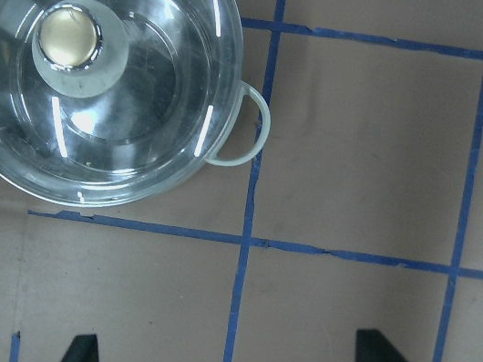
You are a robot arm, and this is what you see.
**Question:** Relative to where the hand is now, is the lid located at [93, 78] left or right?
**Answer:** Left

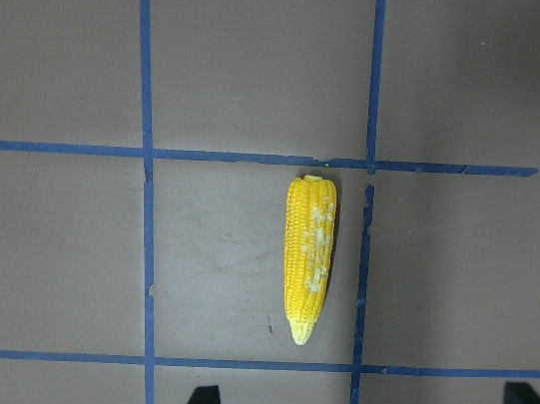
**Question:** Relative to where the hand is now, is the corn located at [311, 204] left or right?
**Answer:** Left

